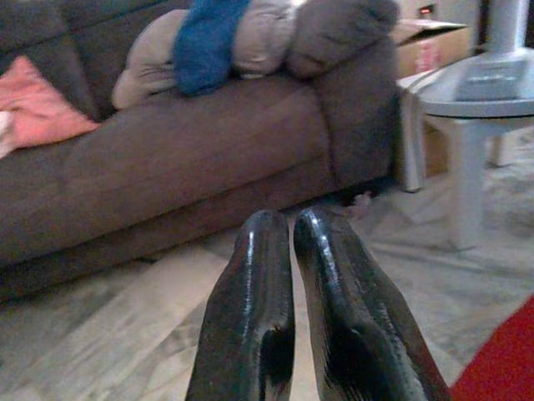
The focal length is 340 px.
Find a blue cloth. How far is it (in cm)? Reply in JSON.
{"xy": [209, 42], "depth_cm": 86.2}
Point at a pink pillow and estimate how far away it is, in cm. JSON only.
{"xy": [38, 100], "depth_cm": 105.0}
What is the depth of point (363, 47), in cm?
81.3
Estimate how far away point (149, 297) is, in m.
0.98
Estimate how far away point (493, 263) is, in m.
0.79
